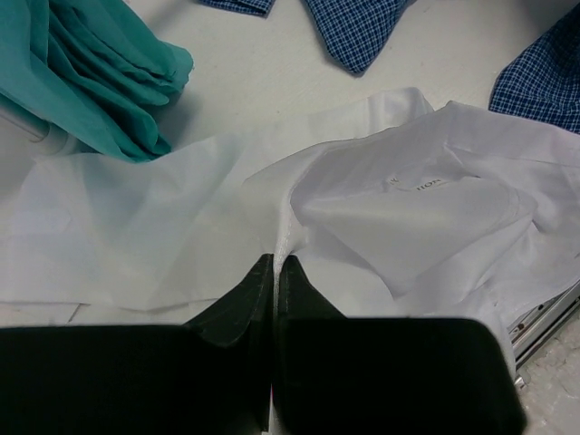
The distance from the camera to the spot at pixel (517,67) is 348 mm.
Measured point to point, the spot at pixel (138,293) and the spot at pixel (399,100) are 326 mm apart.
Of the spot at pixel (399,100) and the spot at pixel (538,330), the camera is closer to the spot at pixel (538,330).
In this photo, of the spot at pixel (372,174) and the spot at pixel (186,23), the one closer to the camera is the spot at pixel (372,174).
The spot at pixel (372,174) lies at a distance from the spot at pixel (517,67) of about 231 mm.
